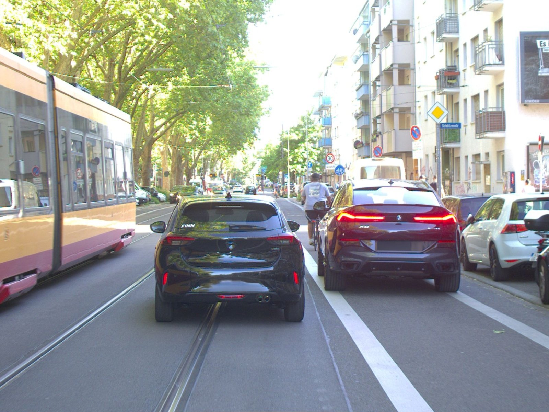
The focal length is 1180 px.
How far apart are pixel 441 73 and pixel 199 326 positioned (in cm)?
5575

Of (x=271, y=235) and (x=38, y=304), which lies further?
(x=38, y=304)

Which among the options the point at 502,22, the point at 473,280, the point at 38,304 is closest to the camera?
the point at 38,304

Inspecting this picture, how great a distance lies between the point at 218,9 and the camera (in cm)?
5193

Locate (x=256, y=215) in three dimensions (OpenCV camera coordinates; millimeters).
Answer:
(-204, 105, 13048)

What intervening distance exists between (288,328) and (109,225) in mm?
9420

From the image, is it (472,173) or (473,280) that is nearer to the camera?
(473,280)

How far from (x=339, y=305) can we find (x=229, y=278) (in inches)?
132

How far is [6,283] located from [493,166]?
136ft

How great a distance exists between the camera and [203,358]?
10.6m

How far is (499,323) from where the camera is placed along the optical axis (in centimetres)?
1364

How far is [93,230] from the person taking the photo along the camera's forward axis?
20.0m

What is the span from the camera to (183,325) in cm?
1307

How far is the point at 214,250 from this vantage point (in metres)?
12.7

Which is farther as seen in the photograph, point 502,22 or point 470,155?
point 470,155

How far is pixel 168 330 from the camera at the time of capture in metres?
13.0

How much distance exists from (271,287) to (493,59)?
123 feet

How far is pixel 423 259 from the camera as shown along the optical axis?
16665mm

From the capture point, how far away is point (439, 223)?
16721mm

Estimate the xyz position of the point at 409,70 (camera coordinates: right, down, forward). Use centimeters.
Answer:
(858, -854, 7498)

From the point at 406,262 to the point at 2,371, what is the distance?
25.9 feet

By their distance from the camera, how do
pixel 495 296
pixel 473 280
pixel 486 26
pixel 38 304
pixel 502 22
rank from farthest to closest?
pixel 486 26, pixel 502 22, pixel 473 280, pixel 495 296, pixel 38 304

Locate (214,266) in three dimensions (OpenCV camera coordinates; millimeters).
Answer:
(-641, 646, 12612)
